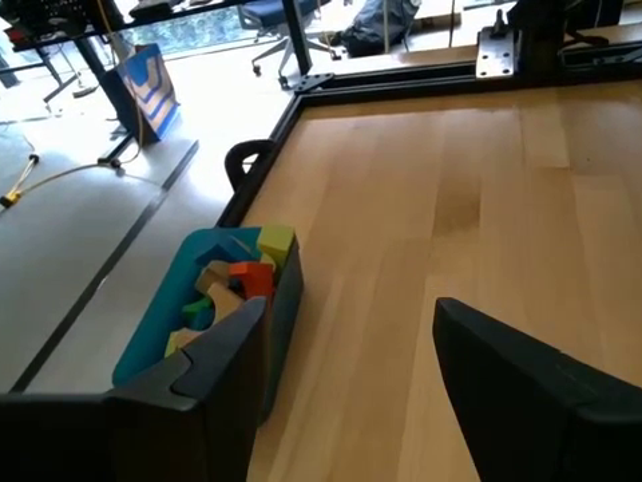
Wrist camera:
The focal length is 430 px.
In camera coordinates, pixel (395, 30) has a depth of 3.0 metres.
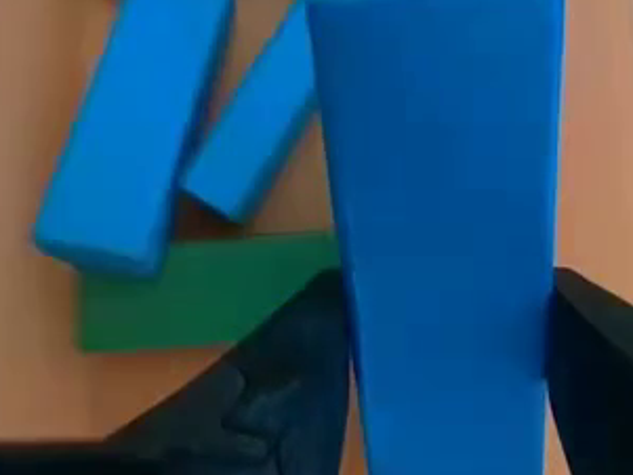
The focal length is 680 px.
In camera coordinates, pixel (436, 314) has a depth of 0.1 metres.
